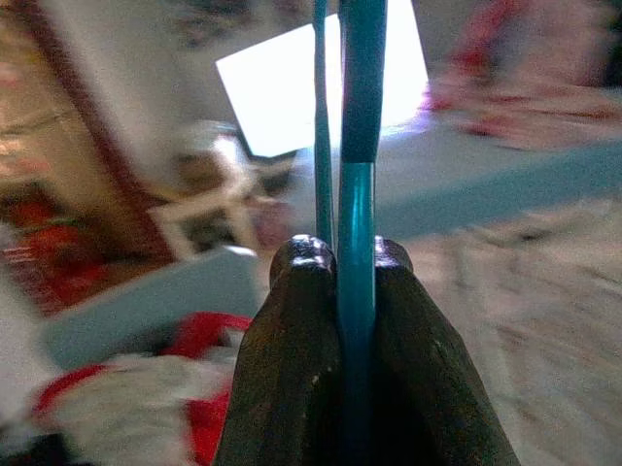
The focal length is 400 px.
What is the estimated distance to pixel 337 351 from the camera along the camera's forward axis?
62 millimetres

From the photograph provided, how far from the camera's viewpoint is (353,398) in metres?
0.064

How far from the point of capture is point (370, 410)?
2.52 inches

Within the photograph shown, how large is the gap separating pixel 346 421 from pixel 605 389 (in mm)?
1129

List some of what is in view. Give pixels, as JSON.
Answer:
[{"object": "blue hanger", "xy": [354, 116]}]

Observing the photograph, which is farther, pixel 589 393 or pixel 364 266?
pixel 589 393

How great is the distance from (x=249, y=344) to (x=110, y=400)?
1.486 ft

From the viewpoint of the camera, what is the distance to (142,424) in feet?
1.162

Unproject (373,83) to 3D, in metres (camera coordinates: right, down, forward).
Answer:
(0.010, -0.025, 0.066)

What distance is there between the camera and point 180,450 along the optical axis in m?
0.332

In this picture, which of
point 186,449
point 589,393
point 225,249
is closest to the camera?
point 186,449

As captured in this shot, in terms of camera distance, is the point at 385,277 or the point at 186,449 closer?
the point at 385,277

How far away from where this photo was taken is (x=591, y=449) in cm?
81.8

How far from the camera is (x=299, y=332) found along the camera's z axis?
6.2 centimetres

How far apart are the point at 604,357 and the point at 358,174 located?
1204mm

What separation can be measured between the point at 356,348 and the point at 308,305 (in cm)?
1.1

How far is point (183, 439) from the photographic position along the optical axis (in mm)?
340

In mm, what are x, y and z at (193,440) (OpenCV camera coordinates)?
(-107, 185, 346)
